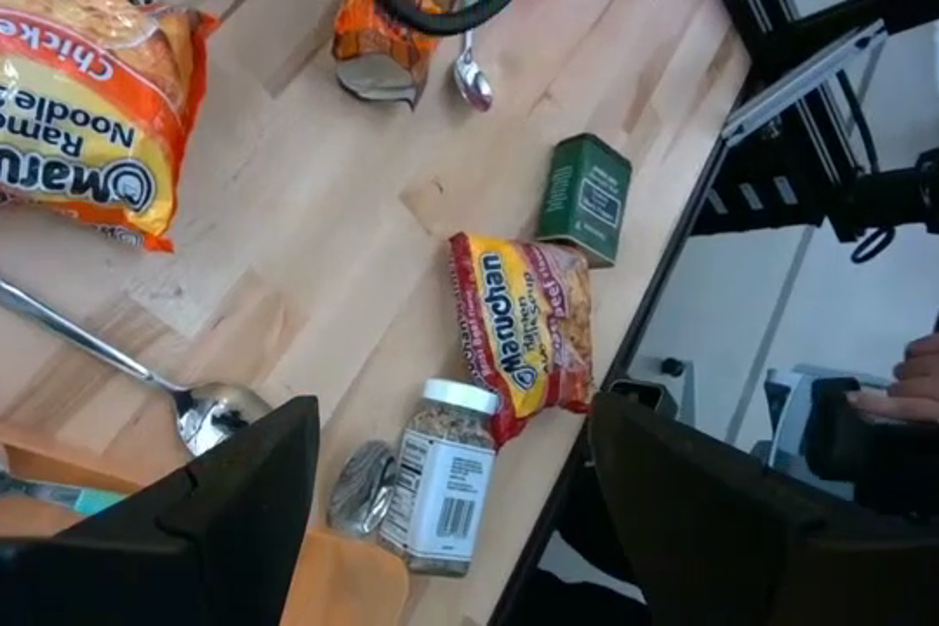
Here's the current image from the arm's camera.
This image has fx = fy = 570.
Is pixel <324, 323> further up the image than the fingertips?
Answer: Yes.
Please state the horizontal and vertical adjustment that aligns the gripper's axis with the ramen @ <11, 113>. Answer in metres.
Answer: Left by 0.15 m, then up by 0.06 m.
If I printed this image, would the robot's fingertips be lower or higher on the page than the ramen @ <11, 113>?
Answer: Lower.
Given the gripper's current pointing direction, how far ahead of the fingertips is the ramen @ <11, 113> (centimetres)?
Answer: 11 cm.
